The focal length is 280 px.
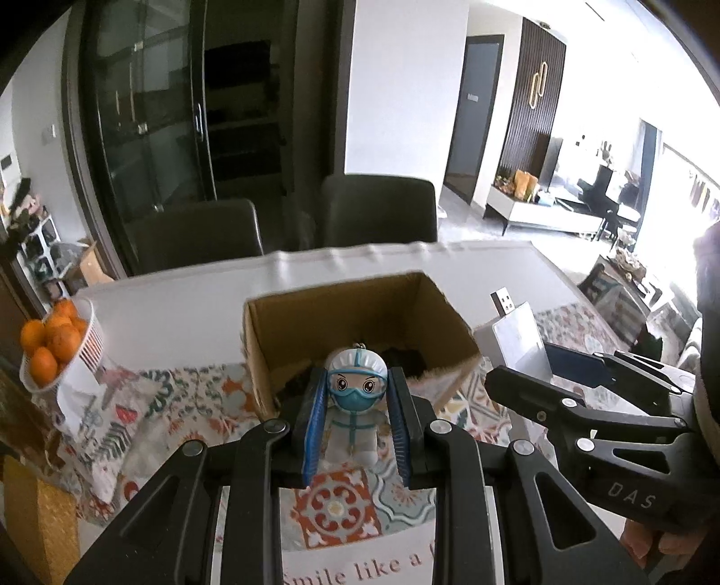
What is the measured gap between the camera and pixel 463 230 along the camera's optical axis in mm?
2406

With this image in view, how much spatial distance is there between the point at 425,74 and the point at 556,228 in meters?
2.449

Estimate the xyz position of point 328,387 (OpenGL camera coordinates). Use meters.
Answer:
(-0.012, -0.034, -0.113)

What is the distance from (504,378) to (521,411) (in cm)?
2.0

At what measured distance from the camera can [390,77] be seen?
0.991 m

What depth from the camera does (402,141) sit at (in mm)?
1260

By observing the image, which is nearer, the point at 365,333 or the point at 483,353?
the point at 483,353

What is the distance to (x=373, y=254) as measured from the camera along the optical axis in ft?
2.159

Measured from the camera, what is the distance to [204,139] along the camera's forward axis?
3.500 feet

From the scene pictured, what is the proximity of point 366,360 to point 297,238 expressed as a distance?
1744 mm

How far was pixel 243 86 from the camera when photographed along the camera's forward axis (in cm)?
206.3

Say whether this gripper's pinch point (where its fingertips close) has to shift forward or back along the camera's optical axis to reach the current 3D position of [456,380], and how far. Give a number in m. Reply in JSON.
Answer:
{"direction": "forward", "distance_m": 0.158}

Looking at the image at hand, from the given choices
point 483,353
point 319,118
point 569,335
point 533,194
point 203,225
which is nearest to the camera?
point 483,353

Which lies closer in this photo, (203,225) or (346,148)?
(203,225)

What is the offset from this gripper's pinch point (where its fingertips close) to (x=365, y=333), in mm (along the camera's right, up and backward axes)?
(13, -6, -286)

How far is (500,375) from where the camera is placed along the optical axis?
0.117m

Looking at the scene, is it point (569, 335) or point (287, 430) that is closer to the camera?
point (287, 430)

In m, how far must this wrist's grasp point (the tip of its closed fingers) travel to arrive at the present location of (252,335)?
0.212

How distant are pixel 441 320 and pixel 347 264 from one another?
328 mm

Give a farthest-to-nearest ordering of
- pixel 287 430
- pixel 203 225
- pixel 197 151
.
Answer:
pixel 197 151 → pixel 203 225 → pixel 287 430

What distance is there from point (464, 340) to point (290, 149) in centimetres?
151.9

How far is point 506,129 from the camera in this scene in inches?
77.75

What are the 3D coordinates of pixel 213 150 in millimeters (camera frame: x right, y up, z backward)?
(-1602, 1748, -2442)

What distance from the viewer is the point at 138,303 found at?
48.8 cm

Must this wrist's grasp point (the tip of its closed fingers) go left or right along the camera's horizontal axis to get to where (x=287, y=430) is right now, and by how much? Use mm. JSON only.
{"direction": "left", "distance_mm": 22}

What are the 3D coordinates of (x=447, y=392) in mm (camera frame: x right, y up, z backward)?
(110, -106, -314)

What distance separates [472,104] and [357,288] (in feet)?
12.386
